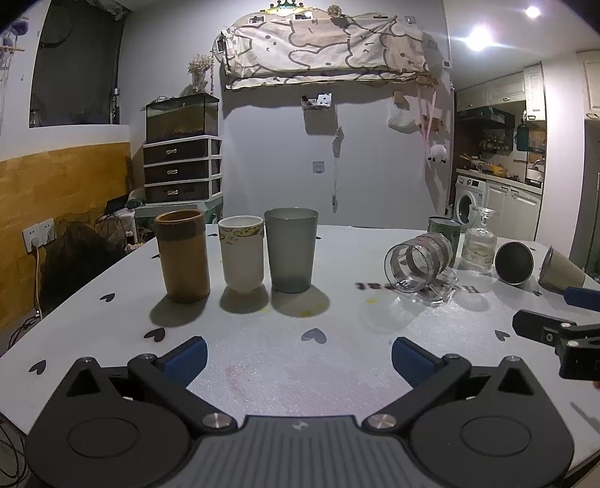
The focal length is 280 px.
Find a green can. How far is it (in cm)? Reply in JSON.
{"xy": [444, 226], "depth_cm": 47.6}
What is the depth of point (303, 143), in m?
1.171
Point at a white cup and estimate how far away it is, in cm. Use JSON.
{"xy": [240, 232], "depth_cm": 35.0}
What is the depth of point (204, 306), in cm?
36.1
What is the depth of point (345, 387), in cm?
23.5
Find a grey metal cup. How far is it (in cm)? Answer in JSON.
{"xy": [290, 228], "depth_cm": 35.1}
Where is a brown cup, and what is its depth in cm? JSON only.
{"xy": [180, 231], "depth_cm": 32.2}
